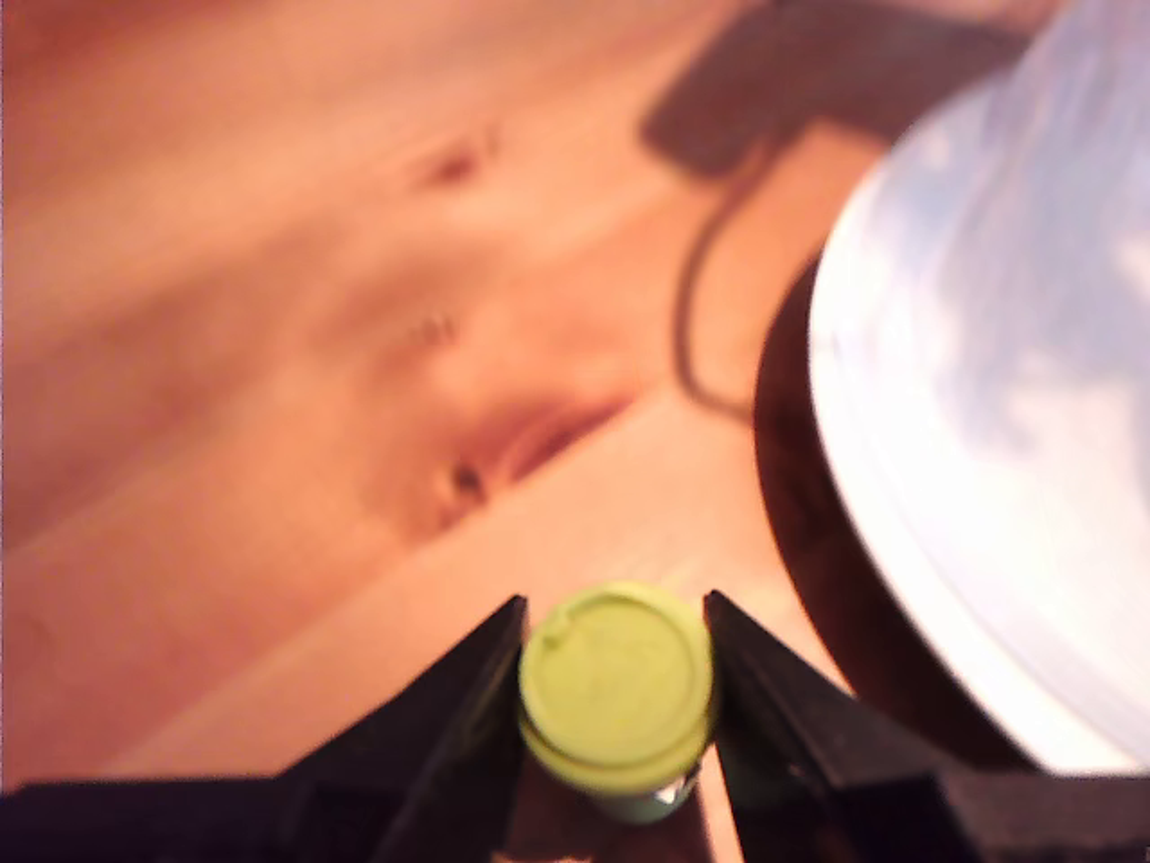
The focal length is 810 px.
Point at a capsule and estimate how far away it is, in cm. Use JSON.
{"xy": [617, 682], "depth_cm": 11.0}
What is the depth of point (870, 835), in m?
0.07
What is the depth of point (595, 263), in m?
0.20
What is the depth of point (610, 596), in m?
0.12
